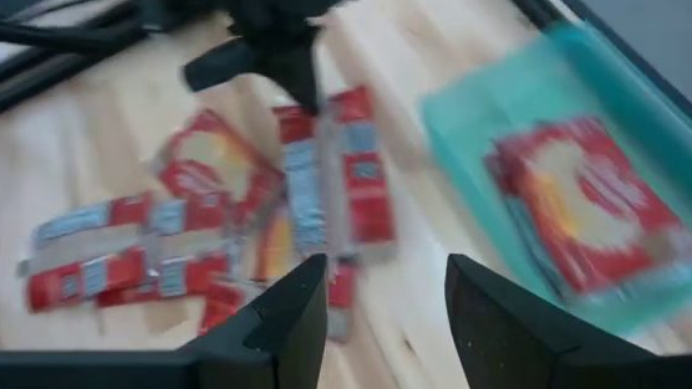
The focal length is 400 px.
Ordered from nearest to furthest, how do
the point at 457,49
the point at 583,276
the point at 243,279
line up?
1. the point at 583,276
2. the point at 243,279
3. the point at 457,49

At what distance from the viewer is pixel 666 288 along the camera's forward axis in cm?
31.1

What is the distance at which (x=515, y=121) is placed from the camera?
16.96 inches

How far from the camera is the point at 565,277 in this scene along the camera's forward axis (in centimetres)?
32.1

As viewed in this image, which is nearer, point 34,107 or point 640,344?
point 640,344

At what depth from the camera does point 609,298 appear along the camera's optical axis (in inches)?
13.15

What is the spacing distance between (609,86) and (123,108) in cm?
56.6

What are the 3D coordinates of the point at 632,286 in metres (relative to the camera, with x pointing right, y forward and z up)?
(0.225, 0.311, -0.072)

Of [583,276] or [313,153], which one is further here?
[313,153]

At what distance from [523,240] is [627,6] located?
1.303 m

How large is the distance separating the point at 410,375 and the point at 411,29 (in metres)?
0.397

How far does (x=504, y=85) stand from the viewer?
424mm

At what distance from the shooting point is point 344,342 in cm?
38.0

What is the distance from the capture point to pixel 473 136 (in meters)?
0.434

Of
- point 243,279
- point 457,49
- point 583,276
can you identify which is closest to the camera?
point 583,276

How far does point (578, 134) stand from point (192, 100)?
0.441 meters

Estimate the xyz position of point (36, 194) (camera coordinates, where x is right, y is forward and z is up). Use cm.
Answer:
(-38.3, 50.3, 0.0)

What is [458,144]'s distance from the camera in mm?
433

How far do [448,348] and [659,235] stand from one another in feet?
0.633

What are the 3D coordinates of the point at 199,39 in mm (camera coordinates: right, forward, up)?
(-198, 555, 210)

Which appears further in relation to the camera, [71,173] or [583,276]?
[71,173]

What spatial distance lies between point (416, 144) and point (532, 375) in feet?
1.304

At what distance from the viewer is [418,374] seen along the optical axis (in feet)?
1.172
